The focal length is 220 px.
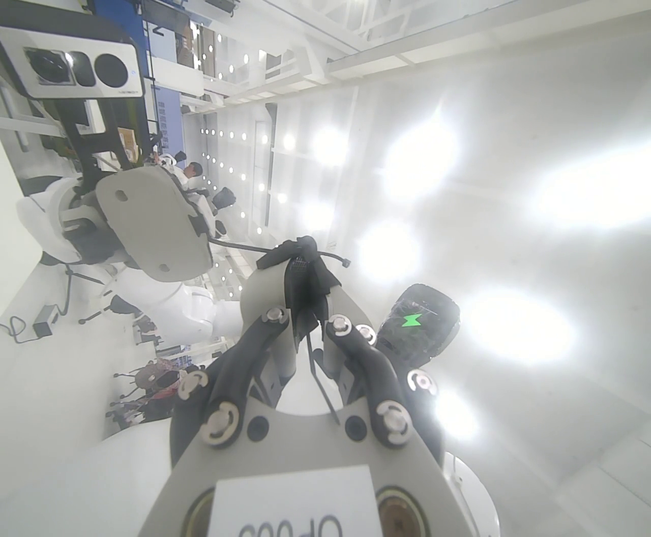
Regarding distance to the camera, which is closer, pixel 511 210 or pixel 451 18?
pixel 511 210

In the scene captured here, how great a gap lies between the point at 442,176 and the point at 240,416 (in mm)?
4405

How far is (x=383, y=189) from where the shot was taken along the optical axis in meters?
4.317

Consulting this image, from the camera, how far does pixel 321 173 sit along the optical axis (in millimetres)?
5146

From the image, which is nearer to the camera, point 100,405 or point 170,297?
point 170,297

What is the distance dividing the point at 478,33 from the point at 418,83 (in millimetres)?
871

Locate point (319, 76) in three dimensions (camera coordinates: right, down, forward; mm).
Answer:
(131, -3808, 4535)

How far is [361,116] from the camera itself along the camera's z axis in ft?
14.537

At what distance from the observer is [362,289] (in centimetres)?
478.4

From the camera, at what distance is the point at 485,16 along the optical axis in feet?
10.236

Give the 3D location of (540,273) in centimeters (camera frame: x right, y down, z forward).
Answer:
(287.8, 8.1, 286.3)

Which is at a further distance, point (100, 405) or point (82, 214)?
point (100, 405)

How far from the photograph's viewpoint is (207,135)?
6860mm

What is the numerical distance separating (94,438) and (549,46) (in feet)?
23.334

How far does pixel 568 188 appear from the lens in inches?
105.48

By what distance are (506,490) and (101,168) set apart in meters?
5.596

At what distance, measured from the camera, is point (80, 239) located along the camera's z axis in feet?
0.423
